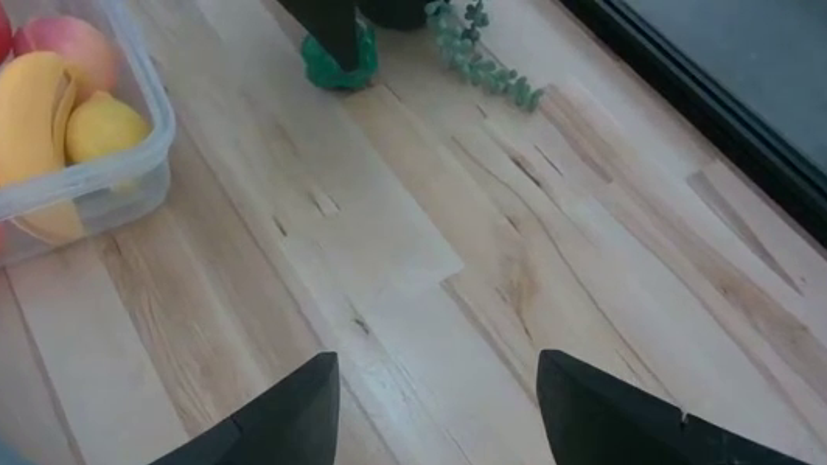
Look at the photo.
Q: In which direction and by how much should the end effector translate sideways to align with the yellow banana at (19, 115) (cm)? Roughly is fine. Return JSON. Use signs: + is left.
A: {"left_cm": 19}
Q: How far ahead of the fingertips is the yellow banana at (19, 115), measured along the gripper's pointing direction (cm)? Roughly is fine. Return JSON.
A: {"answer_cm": 16}
